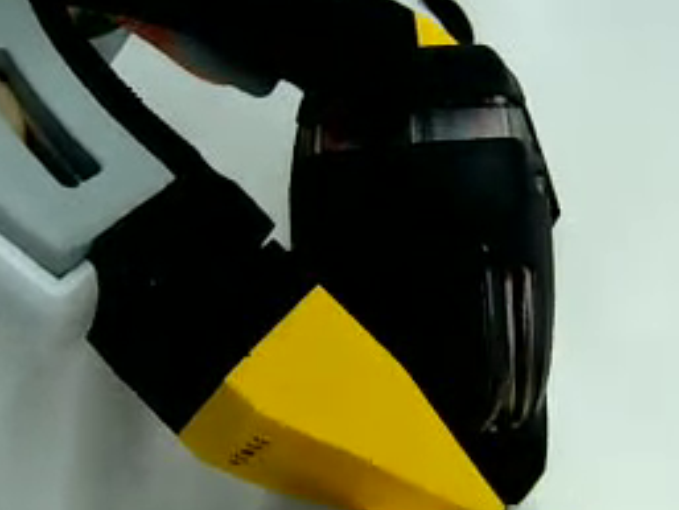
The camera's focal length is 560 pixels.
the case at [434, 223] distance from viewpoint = 81 mm
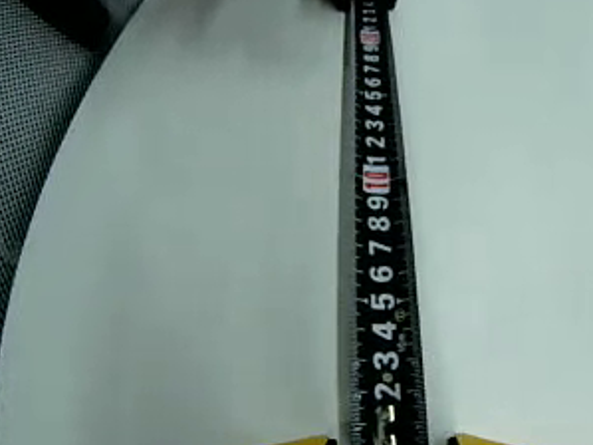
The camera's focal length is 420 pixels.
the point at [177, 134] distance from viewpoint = 213 mm
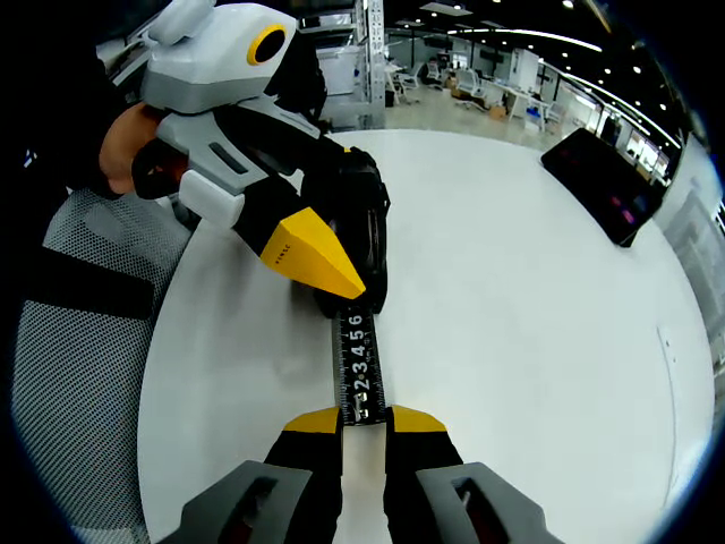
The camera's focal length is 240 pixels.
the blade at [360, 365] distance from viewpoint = 118 mm
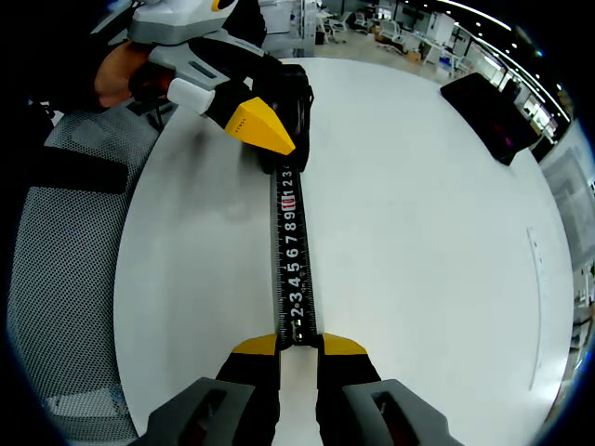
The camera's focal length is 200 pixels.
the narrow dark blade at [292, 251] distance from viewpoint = 126 mm
